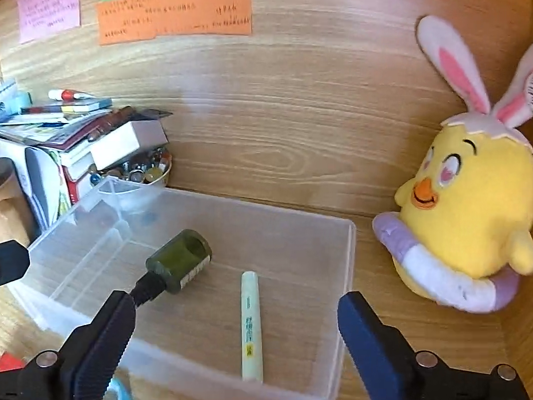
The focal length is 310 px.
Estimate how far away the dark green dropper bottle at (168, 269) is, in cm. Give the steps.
Real size: about 3.9 cm
Opposite edges: (154, 253), (183, 287)
Size in pixels = sqrt((183 - 154)^2 + (287 - 253)^2) = 45 px
Distance from the camera = focal length * real size / size in pixels = 310 * 3.9 / 45 = 26.9 cm
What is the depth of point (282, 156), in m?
0.37
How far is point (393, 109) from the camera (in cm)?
28.9
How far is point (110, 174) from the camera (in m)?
0.34
